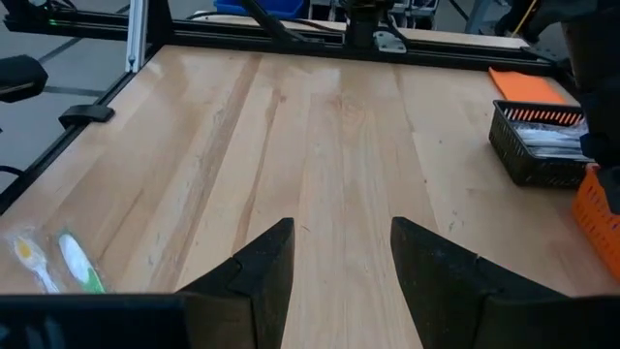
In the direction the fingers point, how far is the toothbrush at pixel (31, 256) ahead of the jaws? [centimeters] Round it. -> 13cm
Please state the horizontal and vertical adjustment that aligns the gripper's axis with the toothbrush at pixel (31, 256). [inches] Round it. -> 10in to the left, 4in down
